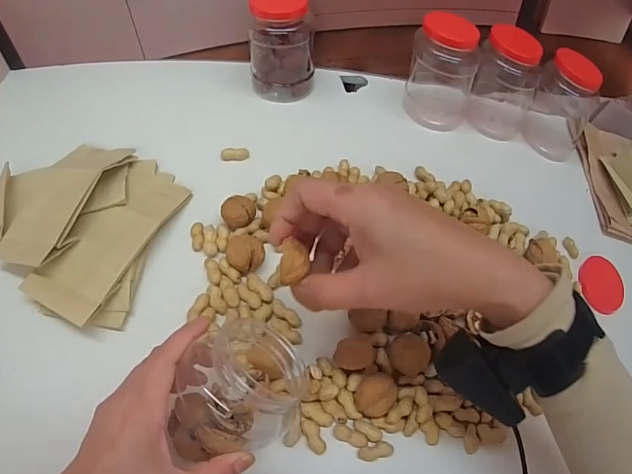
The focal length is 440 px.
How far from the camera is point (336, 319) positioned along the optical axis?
1.224ft

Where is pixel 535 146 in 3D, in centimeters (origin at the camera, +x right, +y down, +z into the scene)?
(28.9, -12.1, 51.3)

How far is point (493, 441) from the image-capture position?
0.314 meters

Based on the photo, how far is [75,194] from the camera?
15.85 inches

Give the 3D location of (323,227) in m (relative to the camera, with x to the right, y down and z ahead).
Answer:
(0.005, -0.006, 0.288)

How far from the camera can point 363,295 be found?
22.7 centimetres

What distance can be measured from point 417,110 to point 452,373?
0.347 metres

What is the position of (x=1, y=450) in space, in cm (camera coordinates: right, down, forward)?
(-26.2, 18.3, 27.4)

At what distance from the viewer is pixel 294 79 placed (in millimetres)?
498

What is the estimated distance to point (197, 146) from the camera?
0.474 m

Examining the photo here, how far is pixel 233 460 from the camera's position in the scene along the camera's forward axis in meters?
0.223

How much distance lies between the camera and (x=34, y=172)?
1.398 ft

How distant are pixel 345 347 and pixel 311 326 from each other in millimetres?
41

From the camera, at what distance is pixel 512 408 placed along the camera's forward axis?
9.58 inches

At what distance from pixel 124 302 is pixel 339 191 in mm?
227
